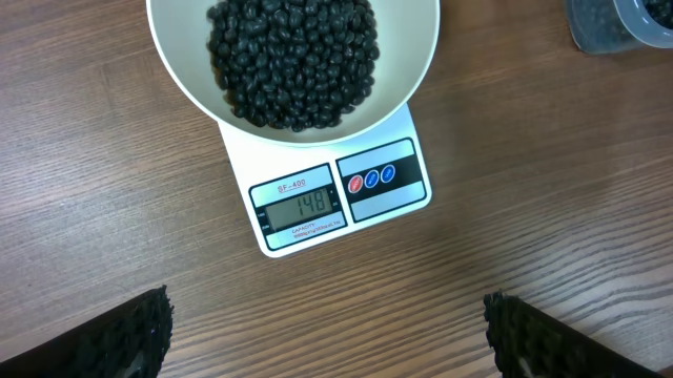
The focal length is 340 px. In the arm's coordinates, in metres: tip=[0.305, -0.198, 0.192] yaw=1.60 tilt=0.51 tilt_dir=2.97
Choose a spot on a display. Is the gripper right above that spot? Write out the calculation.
Display: pixel (296, 210)
Spot straight below the gripper: (310, 239)
Error right in the image: about -0.012 m
Error up in the image: about 0.023 m
Image right, in the arm's axes = (cos(yaw), sin(yaw)) = (cos(1.60), sin(1.60)) = (-0.029, 1.000)
Image up, in the arm's axes = (-sin(yaw), cos(yaw)) = (-1.000, -0.029)
Move = error right * image right + error up * image up = -0.012 * (-0.029, 1.000) + 0.023 * (-1.000, -0.029) = (-0.023, -0.013) m
Goal = tip + move = (0.305, -0.198) + (-0.023, -0.013) = (0.282, -0.211) m
Distance to move = sqrt((-0.023)^2 + (-0.013)^2) = 0.026 m
Lined up (within 0.02 m)? 0.026 >= 0.02, so no
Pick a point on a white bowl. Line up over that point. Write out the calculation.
White bowl: pixel (407, 17)
Spot straight below the gripper: (310, 239)
Error right in the image: about 0.062 m
Error up in the image: about 0.158 m
Image right, in the arm's axes = (cos(yaw), sin(yaw)) = (cos(1.60), sin(1.60)) = (-0.029, 1.000)
Image up, in the arm's axes = (-sin(yaw), cos(yaw)) = (-1.000, -0.029)
Move = error right * image right + error up * image up = 0.062 * (-0.029, 1.000) + 0.158 * (-1.000, -0.029) = (-0.160, 0.057) m
Goal = tip + move = (0.305, -0.198) + (-0.160, 0.057) = (0.145, -0.141) m
Distance to move = sqrt((-0.160)^2 + 0.057^2) = 0.170 m
Lined up before moving (within 0.02 m)? 0.170 >= 0.02, so no
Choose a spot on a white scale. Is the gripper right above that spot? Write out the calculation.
White scale: pixel (321, 192)
Spot straight below the gripper: (310, 239)
Error right in the image: about 0.008 m
Error up in the image: about 0.038 m
Image right, in the arm's axes = (cos(yaw), sin(yaw)) = (cos(1.60), sin(1.60)) = (-0.029, 1.000)
Image up, in the arm's axes = (-sin(yaw), cos(yaw)) = (-1.000, -0.029)
Move = error right * image right + error up * image up = 0.008 * (-0.029, 1.000) + 0.038 * (-1.000, -0.029) = (-0.038, 0.007) m
Goal = tip + move = (0.305, -0.198) + (-0.038, 0.007) = (0.267, -0.191) m
Distance to move = sqrt((-0.038)^2 + 0.007^2) = 0.039 m
Lined up (within 0.02 m)? 0.039 >= 0.02, so no
